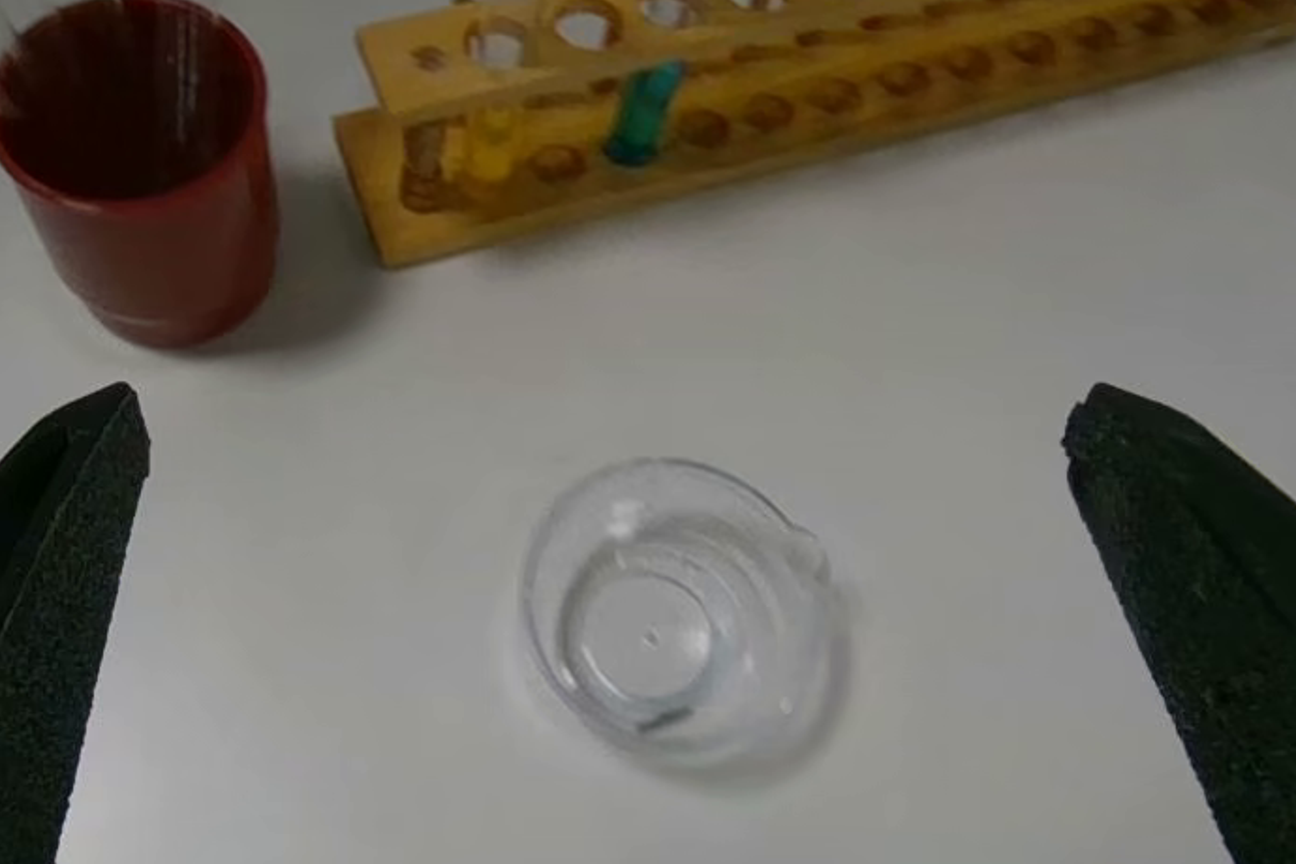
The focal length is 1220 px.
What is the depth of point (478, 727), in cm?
38.0
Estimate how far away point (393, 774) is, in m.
0.372
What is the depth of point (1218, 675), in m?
0.098
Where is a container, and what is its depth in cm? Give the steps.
Location: (680, 637)
Opposite edges: (521, 615), (844, 615)
Apparent size = 844 - 521 = 323 px
True size: about 10.7 cm
Depth = focal length * true size / apparent size = 1220 * 10.7 / 323 = 40.4 cm
